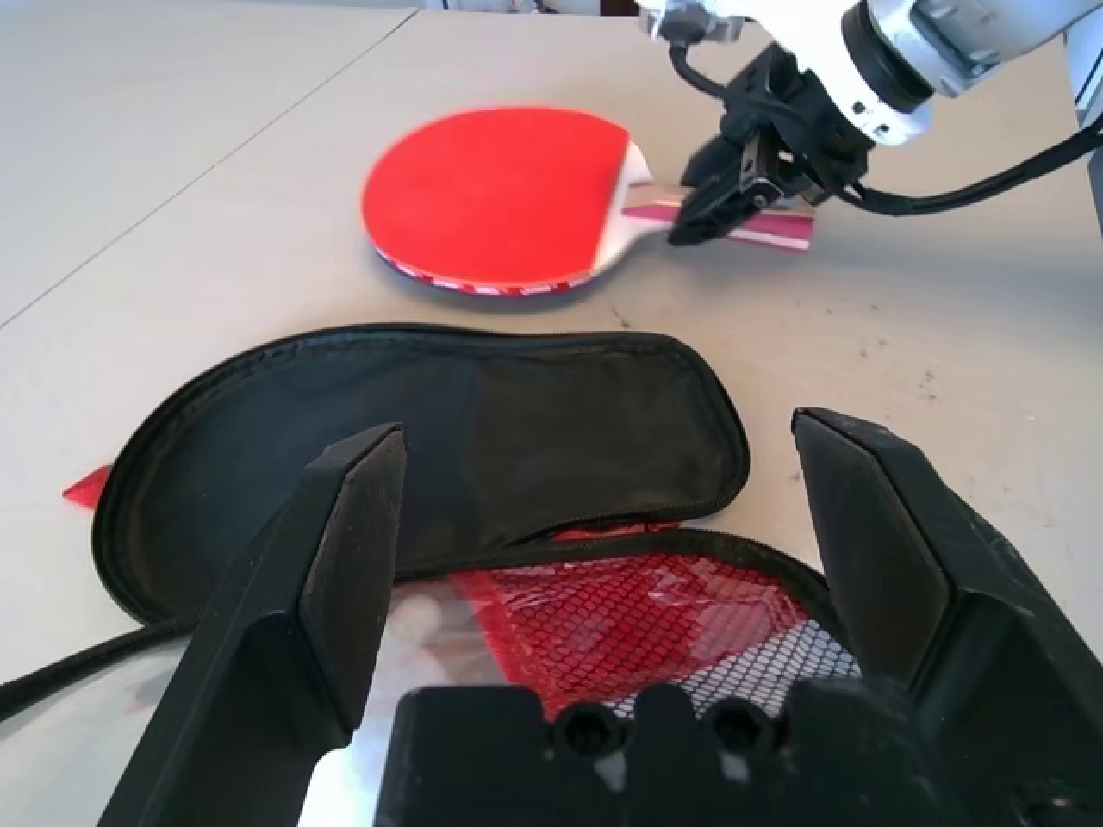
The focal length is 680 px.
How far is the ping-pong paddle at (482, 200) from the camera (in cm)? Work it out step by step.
Physical size ≈ 19.1 cm
Edge pixels: (362, 200), (679, 200)
Size in the image = 679 - 362 = 317 px
Depth = focal length * physical size / size in the image = 680 * 19.1 / 317 = 41.0 cm
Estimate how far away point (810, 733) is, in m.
0.061
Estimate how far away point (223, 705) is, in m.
0.070
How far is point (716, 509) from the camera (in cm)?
26.2
